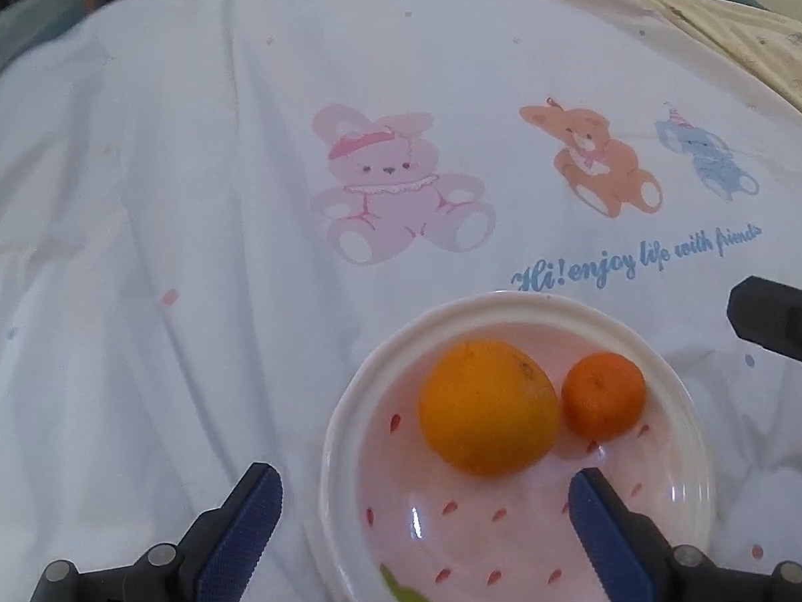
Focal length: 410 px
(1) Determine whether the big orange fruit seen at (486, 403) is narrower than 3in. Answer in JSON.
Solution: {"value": true}
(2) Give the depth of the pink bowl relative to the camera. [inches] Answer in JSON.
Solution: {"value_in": 6.9}
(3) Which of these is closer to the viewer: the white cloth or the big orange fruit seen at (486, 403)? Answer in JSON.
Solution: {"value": "big orange fruit"}
